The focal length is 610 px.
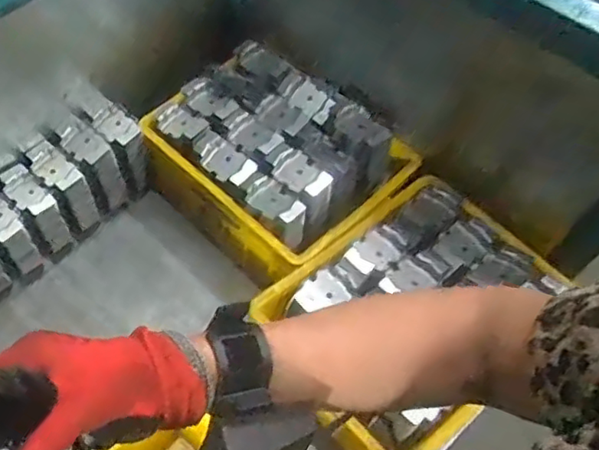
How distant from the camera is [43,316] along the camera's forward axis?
827 mm

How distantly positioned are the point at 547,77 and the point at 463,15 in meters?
0.114

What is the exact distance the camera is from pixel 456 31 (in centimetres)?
77.1

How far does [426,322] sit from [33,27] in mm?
720

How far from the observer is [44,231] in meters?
0.846

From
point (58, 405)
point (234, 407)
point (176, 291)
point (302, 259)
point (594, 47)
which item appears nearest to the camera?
point (58, 405)

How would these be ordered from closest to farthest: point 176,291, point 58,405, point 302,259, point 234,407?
1. point 58,405
2. point 234,407
3. point 302,259
4. point 176,291

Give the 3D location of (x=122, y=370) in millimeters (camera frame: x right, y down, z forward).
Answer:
(-96, 79, 316)

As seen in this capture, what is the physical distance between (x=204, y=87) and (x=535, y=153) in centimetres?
45.0

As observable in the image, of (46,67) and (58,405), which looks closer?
(58,405)

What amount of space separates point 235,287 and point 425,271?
0.859 feet

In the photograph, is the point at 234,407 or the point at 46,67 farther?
the point at 46,67

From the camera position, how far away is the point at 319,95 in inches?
36.76

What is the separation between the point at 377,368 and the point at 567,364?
0.347 ft

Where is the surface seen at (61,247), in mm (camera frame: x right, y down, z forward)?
(-360, 34, 878)

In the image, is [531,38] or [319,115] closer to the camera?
[531,38]

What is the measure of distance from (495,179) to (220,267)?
1.287 feet

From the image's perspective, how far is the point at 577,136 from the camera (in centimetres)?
77.0

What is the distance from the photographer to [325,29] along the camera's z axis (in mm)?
951

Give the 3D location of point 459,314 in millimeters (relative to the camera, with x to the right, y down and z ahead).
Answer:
(98, 58, 407)

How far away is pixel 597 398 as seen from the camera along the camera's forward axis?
315 millimetres

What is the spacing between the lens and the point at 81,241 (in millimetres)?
900

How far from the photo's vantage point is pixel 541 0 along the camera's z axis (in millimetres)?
676
